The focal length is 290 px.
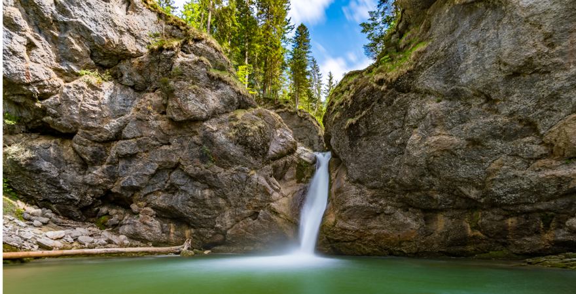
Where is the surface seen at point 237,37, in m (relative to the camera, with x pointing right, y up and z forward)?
(-4.35, 9.39, 25.09)

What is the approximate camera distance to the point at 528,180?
375 inches

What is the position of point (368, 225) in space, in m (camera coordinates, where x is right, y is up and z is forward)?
(3.42, -3.34, 12.39)

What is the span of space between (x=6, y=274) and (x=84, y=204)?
19.5 ft

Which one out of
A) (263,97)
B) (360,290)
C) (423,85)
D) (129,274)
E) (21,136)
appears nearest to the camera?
(360,290)

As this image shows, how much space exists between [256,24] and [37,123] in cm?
1689

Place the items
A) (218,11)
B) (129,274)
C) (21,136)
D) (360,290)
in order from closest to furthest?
(360,290) → (129,274) → (21,136) → (218,11)

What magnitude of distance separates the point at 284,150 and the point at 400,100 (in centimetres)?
652

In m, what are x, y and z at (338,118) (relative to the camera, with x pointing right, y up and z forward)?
(2.36, 1.34, 13.83)

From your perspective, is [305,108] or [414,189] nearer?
[414,189]

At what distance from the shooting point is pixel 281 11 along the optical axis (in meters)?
25.0

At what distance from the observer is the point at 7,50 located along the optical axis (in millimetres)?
12586

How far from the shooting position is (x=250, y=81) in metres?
26.3

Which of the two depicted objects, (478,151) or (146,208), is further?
(146,208)

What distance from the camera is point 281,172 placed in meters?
15.3

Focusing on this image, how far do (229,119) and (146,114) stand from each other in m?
4.11

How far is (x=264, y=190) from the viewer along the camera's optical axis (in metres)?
14.2

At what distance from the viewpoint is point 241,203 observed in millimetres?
14000

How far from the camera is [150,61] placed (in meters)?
15.5

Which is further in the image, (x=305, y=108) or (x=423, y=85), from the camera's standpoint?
(x=305, y=108)

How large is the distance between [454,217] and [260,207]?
8.20 metres

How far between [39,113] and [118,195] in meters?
5.31

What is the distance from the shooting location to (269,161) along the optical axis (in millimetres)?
14945
